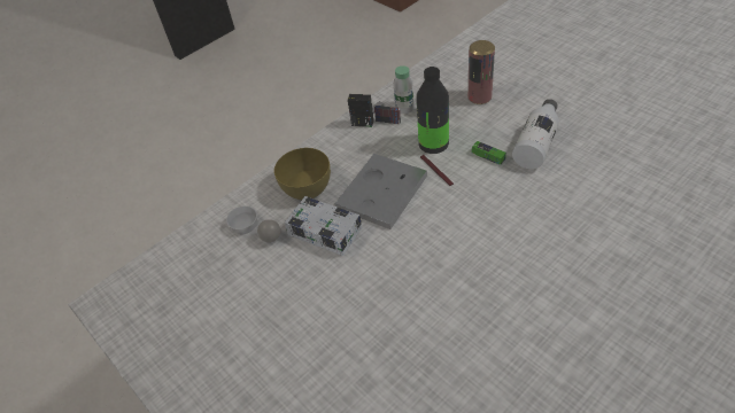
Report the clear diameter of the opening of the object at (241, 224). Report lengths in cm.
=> 6
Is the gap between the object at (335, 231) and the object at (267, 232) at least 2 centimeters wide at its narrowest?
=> No
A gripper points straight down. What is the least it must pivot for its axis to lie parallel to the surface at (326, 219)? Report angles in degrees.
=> 90
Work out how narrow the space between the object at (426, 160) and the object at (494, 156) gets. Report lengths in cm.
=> 8
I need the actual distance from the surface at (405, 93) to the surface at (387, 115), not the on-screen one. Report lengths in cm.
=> 6
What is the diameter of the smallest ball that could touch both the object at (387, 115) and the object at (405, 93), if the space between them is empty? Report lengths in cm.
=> 3
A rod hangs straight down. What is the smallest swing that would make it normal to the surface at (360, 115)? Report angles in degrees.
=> 90
